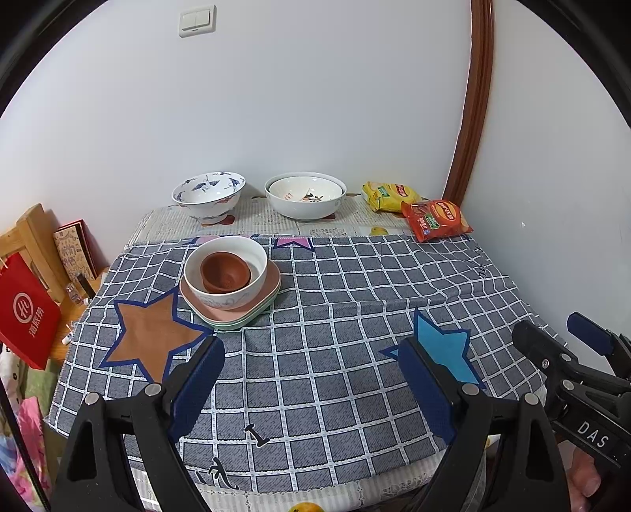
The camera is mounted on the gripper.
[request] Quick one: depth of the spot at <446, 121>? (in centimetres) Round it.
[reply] 57 centimetres
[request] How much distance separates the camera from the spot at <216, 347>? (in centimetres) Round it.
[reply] 10 centimetres
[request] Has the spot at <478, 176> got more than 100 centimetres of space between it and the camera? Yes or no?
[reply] No
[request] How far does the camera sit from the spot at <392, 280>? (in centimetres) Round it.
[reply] 43 centimetres
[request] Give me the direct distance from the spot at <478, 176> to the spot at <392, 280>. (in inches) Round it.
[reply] 22 inches
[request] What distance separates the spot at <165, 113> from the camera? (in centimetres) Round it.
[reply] 43 centimetres
